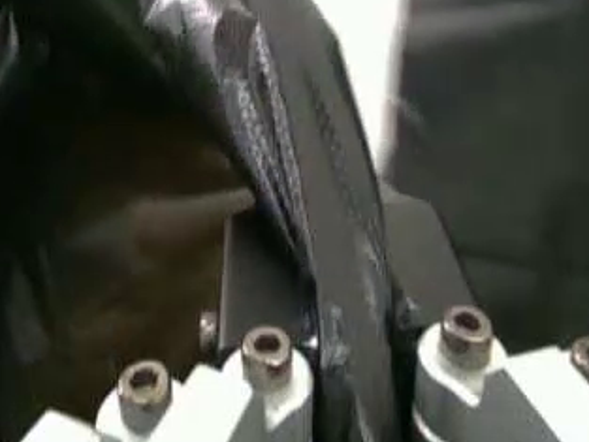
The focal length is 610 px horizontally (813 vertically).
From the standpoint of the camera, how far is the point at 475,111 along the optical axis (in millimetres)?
319

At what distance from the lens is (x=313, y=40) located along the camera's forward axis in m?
0.115

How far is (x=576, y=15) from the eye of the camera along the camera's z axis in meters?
0.285

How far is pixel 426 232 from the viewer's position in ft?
0.398

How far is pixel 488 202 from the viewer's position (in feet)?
1.062

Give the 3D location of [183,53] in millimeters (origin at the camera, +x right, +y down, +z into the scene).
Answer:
(-20, -23, 109)

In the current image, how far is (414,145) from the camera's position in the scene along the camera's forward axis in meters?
0.341

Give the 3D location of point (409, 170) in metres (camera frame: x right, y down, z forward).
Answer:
(0.062, -0.022, 0.346)

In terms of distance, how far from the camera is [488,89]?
31.3cm

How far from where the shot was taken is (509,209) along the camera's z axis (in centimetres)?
31.9

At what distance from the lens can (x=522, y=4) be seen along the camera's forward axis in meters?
0.298
